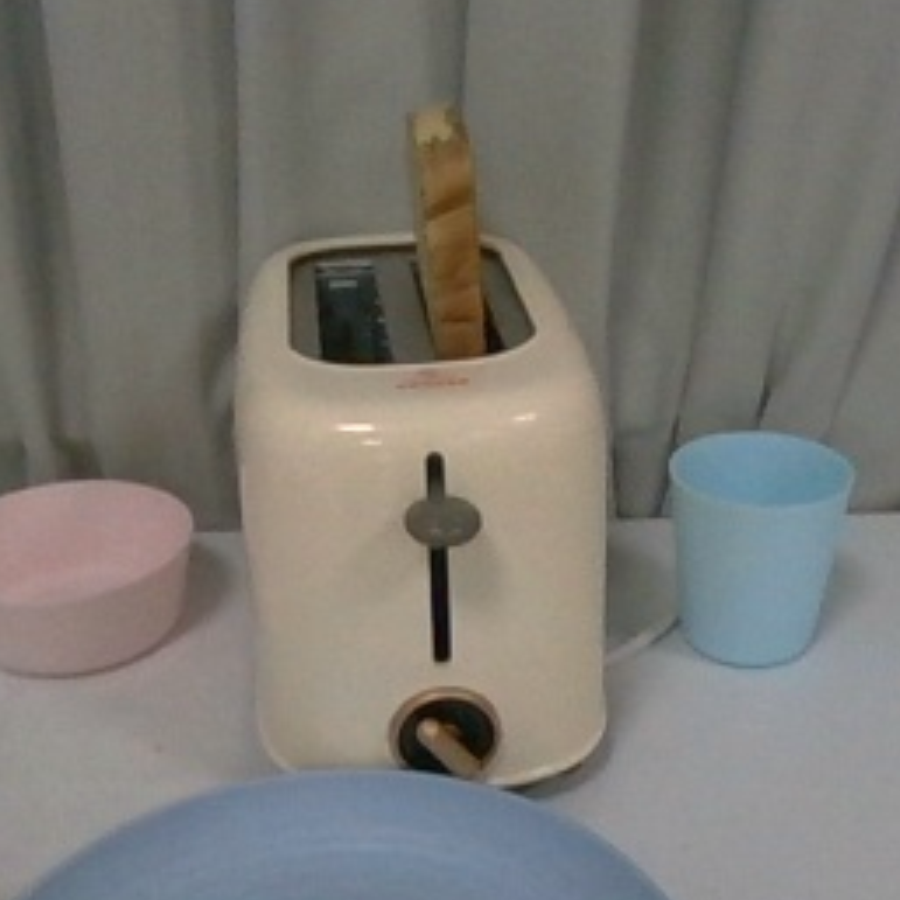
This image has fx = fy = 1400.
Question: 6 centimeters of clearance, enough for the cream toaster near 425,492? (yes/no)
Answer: no

